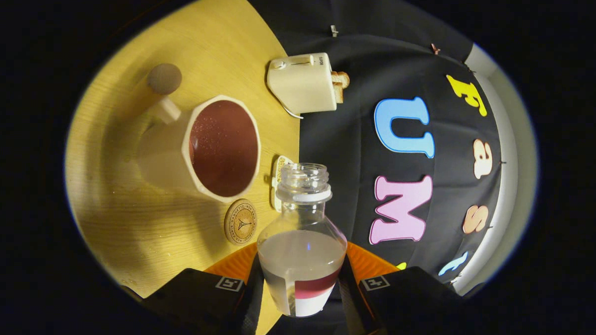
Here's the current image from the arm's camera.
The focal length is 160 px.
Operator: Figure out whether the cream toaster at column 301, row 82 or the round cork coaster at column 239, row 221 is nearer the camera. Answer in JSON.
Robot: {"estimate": "round cork coaster"}
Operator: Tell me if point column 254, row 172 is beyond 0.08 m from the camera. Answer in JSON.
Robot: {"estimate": true}
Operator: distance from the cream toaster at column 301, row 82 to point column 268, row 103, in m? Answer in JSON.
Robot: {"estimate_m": 0.105}
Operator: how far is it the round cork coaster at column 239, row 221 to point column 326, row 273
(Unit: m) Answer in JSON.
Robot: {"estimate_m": 0.202}
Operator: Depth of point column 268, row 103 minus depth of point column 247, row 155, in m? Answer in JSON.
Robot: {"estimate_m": 0.232}
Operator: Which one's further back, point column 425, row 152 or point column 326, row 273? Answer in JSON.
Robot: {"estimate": "point column 425, row 152"}
